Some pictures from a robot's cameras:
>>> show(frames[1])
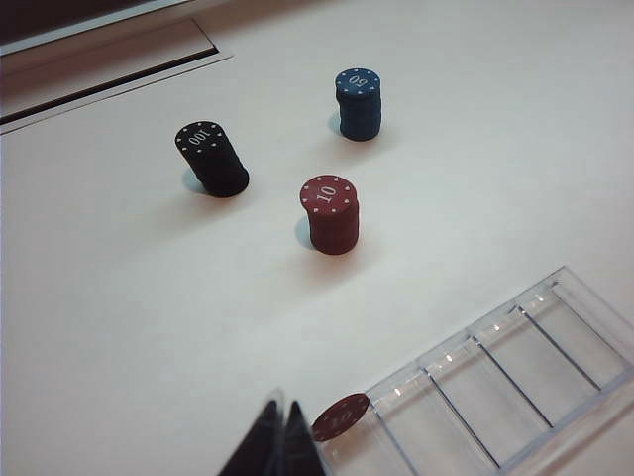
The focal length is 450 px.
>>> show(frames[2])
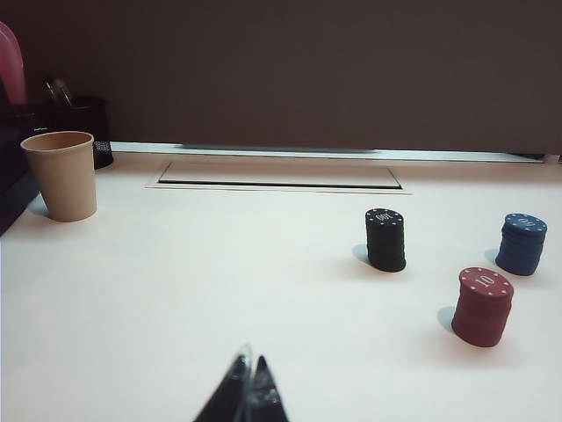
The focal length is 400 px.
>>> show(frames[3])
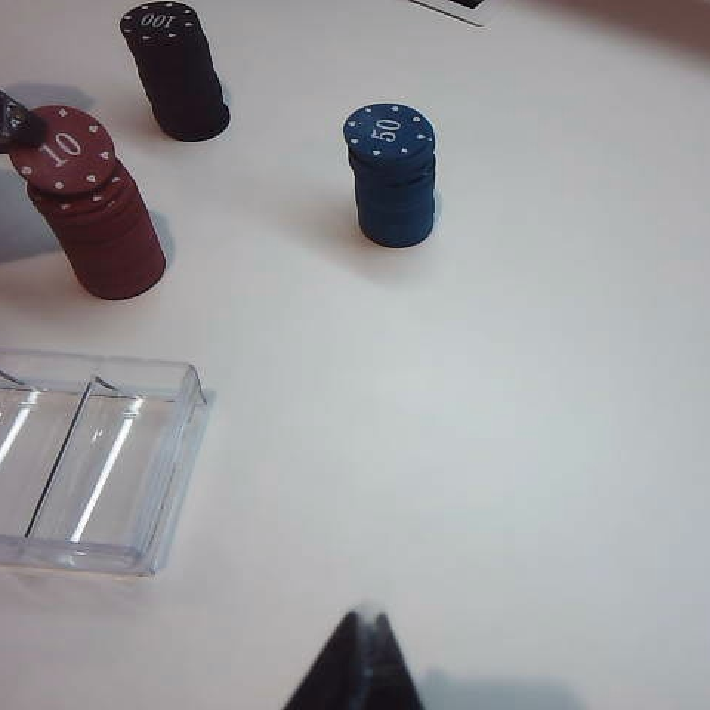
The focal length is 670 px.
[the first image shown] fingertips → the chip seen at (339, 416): 16.9 cm
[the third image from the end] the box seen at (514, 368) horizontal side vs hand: right
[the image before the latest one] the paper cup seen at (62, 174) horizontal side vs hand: left
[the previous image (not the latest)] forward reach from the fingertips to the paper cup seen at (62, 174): 35.6 cm
